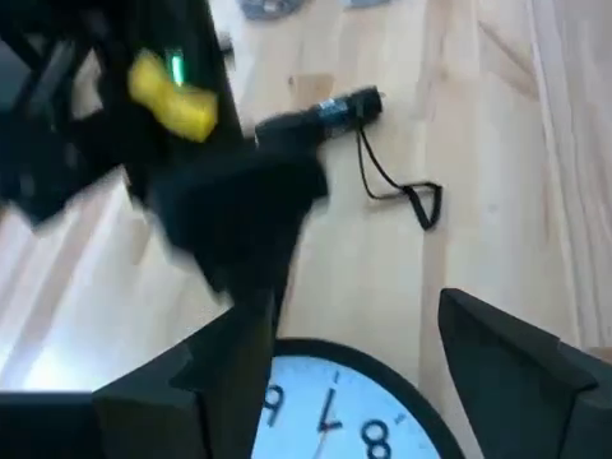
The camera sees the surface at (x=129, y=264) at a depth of 35.4 cm.
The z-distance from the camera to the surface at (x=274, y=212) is 13.7 cm.
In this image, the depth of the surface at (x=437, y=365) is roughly 25.5 cm.
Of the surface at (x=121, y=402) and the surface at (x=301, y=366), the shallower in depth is the surface at (x=121, y=402).
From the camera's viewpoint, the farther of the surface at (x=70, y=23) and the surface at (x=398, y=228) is the surface at (x=398, y=228).
